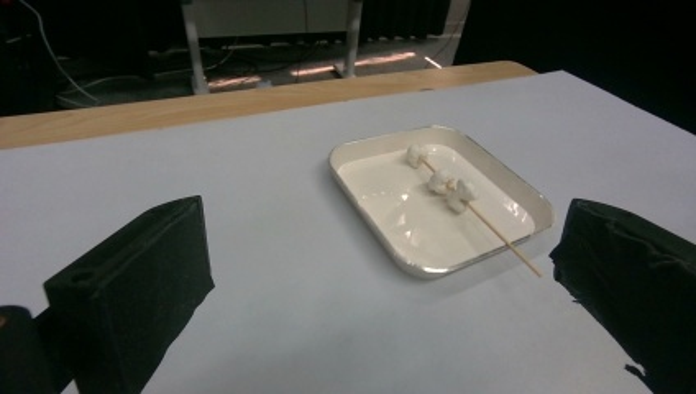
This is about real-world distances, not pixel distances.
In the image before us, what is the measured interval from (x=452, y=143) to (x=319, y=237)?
0.18 meters

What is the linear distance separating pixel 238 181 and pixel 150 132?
115mm

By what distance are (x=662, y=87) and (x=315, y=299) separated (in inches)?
39.16

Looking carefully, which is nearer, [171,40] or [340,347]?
[340,347]

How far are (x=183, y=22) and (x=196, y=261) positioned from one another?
5.900ft

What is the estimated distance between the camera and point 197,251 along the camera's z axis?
0.09 meters

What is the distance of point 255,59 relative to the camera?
198.0 cm

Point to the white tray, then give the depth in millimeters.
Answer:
(493, 176), 329 millimeters

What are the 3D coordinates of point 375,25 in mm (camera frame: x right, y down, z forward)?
(174, -1110, 2290)

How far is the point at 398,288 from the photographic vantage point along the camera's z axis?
23.6cm

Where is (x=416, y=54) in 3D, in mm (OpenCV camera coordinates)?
(442, -927, 2311)

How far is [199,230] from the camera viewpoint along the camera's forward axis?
85 millimetres

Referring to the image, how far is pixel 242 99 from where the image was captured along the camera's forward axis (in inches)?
17.39

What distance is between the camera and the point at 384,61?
7.147 feet

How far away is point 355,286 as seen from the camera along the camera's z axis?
23.3 cm

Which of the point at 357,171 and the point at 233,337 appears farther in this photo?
the point at 357,171

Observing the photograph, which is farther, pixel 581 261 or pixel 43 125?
pixel 43 125

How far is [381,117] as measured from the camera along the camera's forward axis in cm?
40.3
